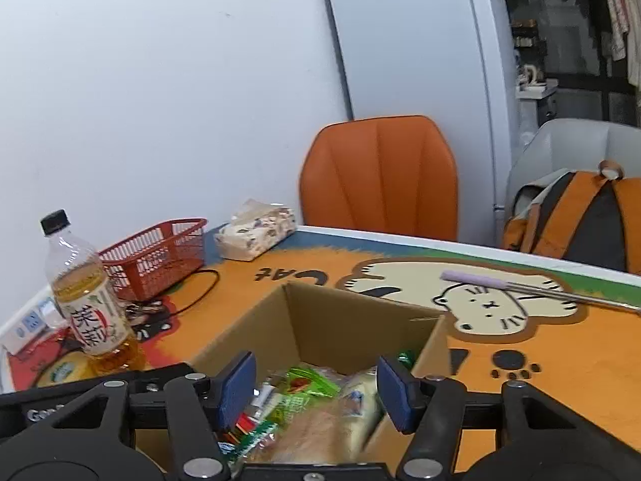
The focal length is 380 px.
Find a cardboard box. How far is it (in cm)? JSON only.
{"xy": [301, 323], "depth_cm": 35.6}
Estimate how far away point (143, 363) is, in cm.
39.6
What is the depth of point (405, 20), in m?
0.932
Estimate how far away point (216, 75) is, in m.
0.833
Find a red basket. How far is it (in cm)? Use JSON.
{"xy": [162, 254], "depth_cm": 60.0}
